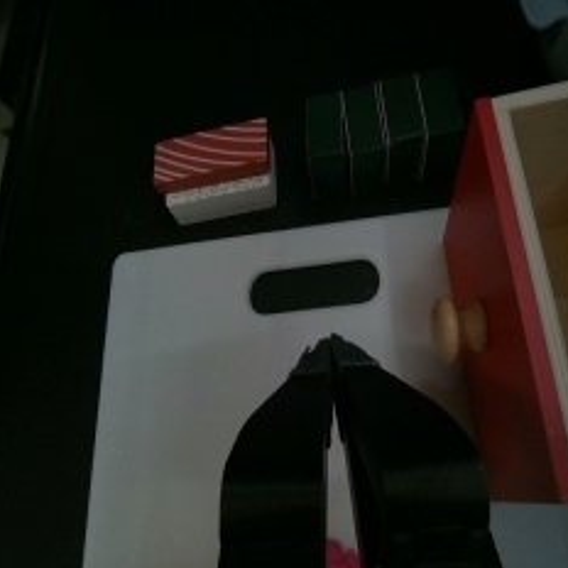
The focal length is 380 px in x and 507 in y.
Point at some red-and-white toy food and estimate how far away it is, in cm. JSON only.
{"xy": [219, 172], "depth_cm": 25.8}
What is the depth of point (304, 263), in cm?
26.1
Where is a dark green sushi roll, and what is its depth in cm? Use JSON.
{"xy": [385, 128], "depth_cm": 24.3}
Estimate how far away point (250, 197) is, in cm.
27.0
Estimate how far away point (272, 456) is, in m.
0.08
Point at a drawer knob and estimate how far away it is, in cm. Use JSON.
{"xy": [456, 321], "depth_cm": 18.3}
